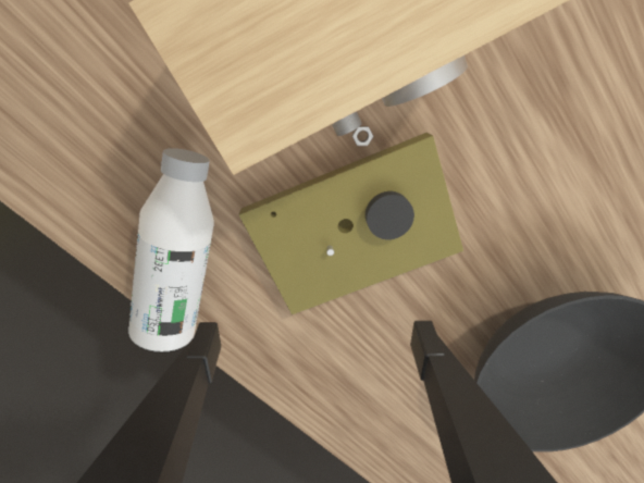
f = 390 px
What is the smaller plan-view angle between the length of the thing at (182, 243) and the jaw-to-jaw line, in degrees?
roughly 74 degrees

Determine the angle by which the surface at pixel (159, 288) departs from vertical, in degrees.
roughly 88 degrees

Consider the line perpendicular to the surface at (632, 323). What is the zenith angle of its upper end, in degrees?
roughly 52 degrees

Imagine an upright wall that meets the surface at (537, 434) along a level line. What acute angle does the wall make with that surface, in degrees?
roughly 26 degrees

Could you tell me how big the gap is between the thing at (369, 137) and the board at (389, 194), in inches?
roughly 0.4 inches

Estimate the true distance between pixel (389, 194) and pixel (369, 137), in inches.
roughly 1.7 inches

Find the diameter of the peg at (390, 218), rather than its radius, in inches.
roughly 1.4 inches

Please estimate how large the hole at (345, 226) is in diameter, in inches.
roughly 0.5 inches

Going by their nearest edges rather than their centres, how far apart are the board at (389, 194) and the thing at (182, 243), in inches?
roughly 0.7 inches

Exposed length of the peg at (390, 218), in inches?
roughly 0.4 inches

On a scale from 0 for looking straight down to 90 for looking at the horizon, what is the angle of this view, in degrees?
roughly 24 degrees

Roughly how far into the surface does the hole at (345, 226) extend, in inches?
roughly 0.4 inches

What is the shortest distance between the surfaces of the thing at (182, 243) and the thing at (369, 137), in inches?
roughly 4.1 inches

